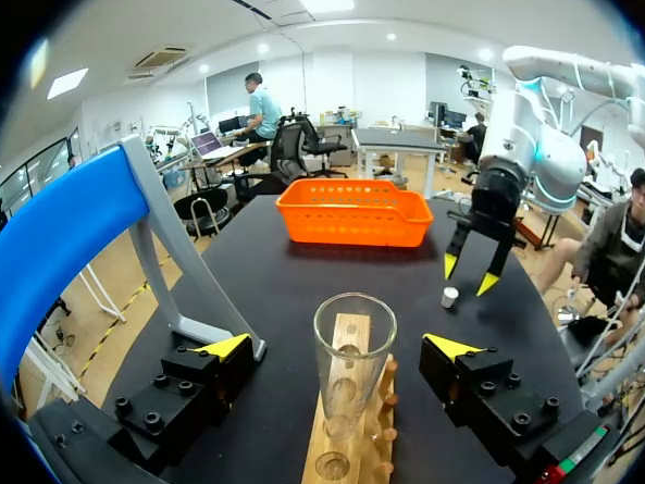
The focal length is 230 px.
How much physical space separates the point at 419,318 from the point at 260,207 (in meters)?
0.51

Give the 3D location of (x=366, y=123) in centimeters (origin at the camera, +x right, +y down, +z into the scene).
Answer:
(91.6, -261.1, 452.8)

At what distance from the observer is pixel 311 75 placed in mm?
4122

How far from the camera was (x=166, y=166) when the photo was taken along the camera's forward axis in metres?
2.24

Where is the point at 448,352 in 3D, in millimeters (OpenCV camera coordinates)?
(49, 43, 73)

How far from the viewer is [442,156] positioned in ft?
13.62

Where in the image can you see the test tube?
(354, 373)

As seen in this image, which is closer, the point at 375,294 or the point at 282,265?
the point at 375,294

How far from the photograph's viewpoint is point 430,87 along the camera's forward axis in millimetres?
3822

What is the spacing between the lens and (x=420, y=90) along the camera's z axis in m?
3.90

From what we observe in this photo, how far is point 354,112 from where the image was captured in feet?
11.53

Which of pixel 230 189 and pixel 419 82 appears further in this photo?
pixel 419 82

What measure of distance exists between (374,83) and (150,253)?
527.3 centimetres

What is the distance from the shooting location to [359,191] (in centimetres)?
51.8

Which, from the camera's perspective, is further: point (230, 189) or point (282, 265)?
point (230, 189)

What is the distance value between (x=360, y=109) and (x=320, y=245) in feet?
16.23

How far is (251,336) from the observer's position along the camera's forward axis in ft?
0.81

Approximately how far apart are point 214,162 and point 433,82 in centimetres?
482.4
